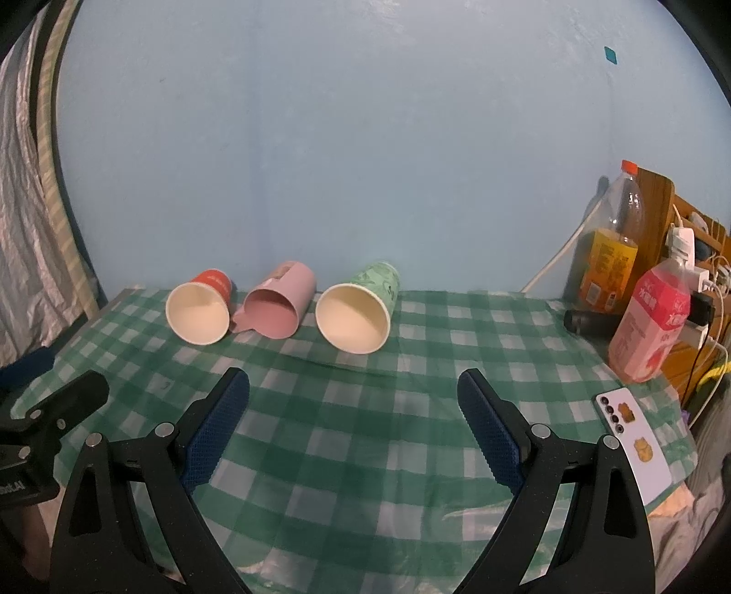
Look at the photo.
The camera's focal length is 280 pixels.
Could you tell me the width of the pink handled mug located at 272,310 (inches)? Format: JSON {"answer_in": 2.8}
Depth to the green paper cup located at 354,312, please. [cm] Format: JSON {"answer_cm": 36.9}
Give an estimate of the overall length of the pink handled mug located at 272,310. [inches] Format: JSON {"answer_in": 4.3}
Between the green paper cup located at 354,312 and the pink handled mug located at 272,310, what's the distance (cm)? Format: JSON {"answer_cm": 10.8}
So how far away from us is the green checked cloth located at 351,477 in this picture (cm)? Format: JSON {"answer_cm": 19.6}
